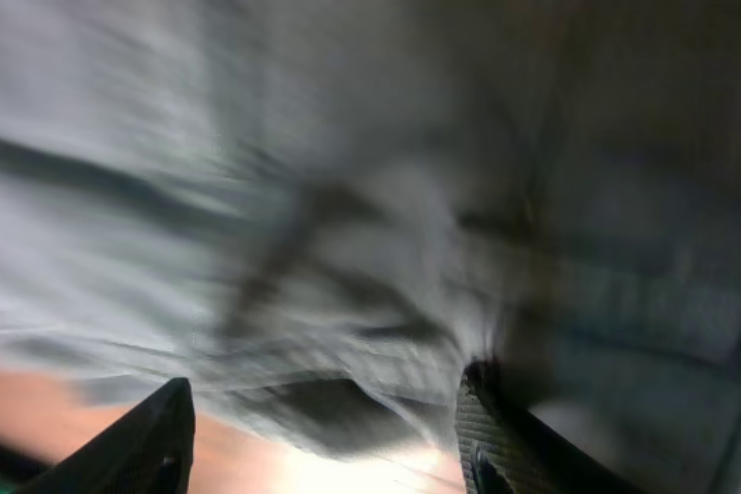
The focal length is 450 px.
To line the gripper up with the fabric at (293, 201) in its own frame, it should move 0.7 centimetres to the left and 3.6 centimetres up.
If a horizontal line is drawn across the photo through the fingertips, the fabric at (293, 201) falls above it.
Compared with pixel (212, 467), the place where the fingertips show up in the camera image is higher.
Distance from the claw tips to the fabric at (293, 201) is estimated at 4.8 centimetres.
